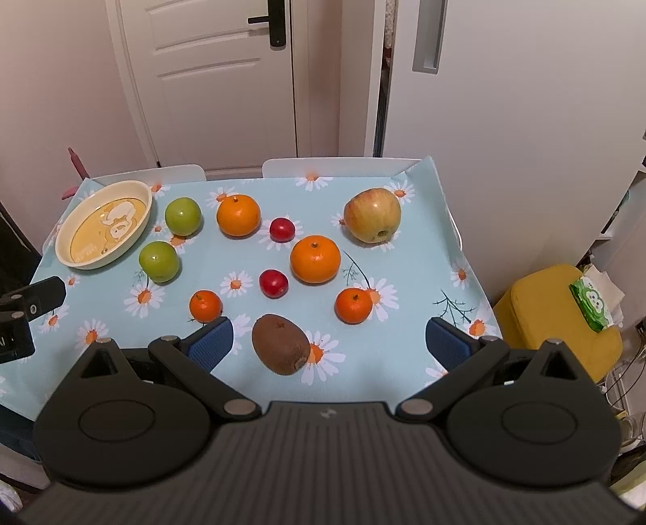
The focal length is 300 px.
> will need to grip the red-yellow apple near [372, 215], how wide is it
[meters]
About 0.073 m across.
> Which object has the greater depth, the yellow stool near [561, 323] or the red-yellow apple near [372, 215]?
I'd go with the yellow stool.
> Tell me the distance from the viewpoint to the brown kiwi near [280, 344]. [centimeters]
Around 26.4 cm.
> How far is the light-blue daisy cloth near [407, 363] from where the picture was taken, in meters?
Approximately 0.285 m.
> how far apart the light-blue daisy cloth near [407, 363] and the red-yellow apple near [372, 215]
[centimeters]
About 17.4 cm, straight-line.
